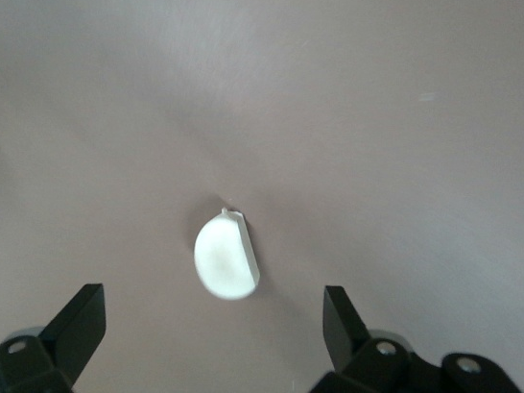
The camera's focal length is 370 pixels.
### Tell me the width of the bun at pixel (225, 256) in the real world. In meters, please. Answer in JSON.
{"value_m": 0.046}

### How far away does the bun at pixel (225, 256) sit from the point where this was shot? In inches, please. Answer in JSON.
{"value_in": 11.1}

